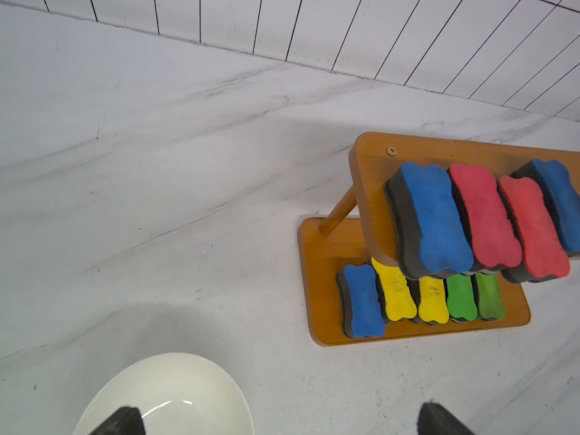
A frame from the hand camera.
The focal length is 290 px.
Input: vertical distance from gripper axis to the white bowl at (202, 430) (tool frame)? Answer in a sentence.
Output: In the gripper's frame, the white bowl at (202, 430)'s up/down displacement from the approach line is 15.6 centimeters down.
Input: How far do the fingertips need to slide left or right to match up with the white bowl at (202, 430)? Answer in a sentence.
Output: To line the gripper up with the white bowl at (202, 430), it needs to move 6.0 centimeters left.
